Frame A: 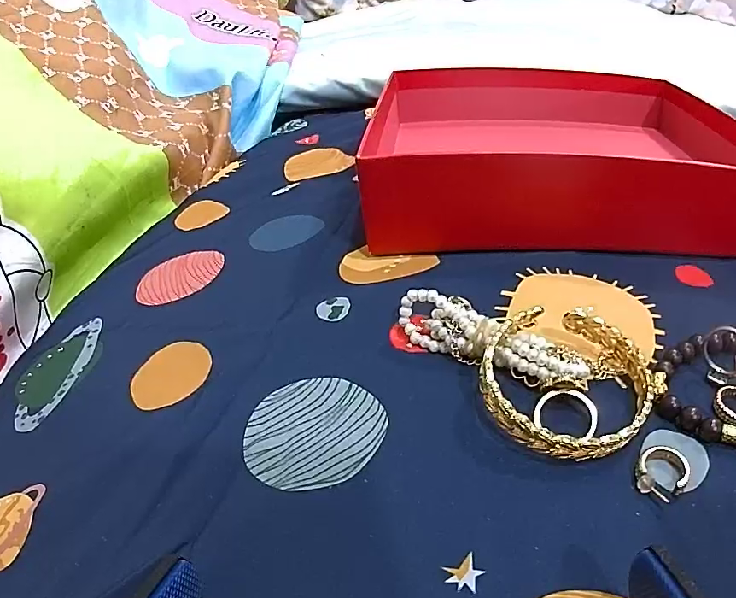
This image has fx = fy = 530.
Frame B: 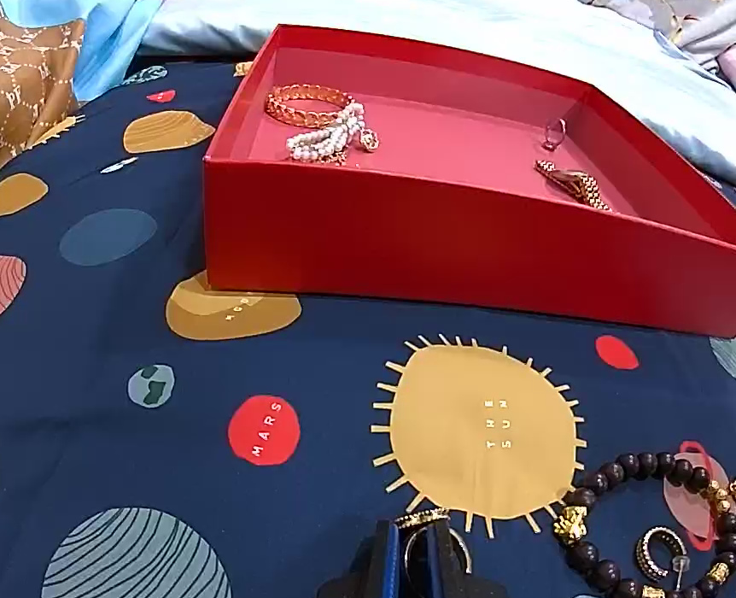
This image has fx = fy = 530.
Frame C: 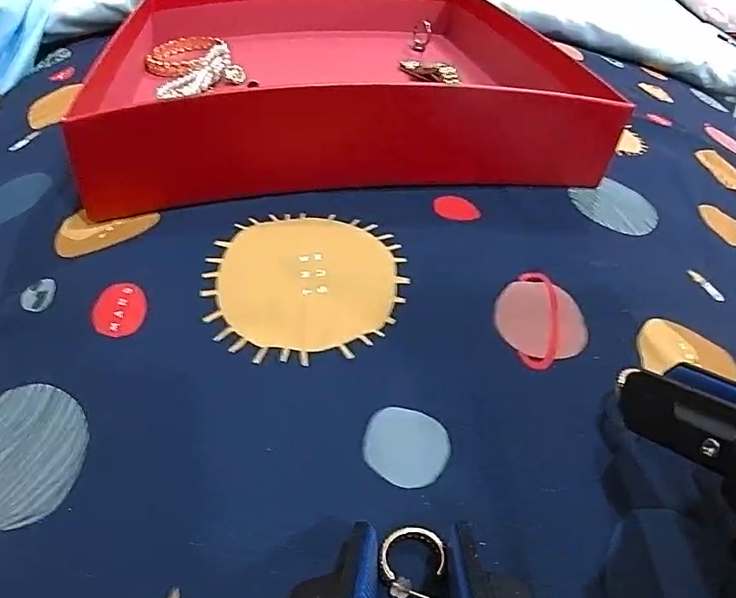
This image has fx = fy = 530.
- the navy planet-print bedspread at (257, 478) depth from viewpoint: 131 mm.
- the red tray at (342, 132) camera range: 201 mm.
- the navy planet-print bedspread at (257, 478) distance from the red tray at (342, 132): 134 mm.
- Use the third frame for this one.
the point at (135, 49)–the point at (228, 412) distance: 262 mm.
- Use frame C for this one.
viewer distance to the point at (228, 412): 144 mm.
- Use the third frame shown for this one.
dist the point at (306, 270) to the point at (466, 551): 114 mm.
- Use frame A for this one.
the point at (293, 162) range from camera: 379 mm.
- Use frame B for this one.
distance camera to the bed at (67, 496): 112 mm.
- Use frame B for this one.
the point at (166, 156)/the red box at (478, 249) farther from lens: The point at (166, 156).
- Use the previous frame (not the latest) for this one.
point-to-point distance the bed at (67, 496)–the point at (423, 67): 344 mm.
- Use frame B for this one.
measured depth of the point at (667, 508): 139 mm.
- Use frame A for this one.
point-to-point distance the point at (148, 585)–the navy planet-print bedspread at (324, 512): 59 mm.
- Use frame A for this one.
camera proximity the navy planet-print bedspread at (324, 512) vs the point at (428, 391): The navy planet-print bedspread at (324, 512).
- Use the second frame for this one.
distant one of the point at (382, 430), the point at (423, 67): The point at (423, 67).
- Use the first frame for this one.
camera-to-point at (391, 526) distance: 132 mm.
